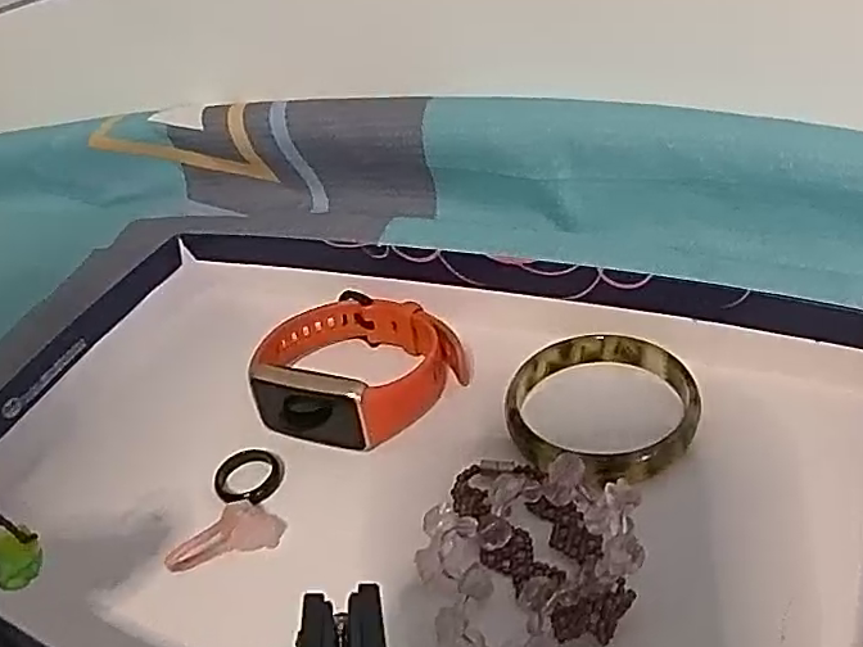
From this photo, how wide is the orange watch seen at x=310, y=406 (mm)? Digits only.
69
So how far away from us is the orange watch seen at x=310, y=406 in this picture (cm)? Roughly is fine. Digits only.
25
